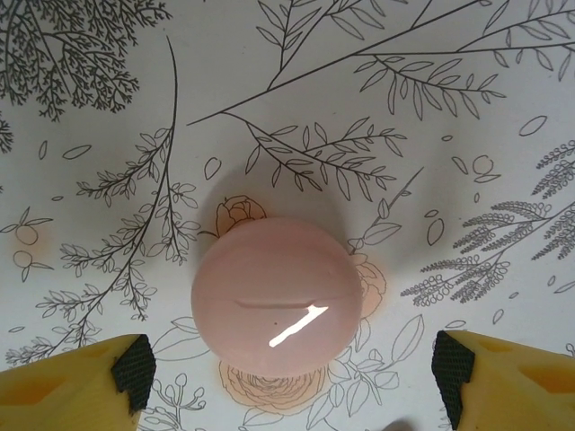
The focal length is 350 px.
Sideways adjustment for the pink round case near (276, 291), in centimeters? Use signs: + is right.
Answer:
-0.5
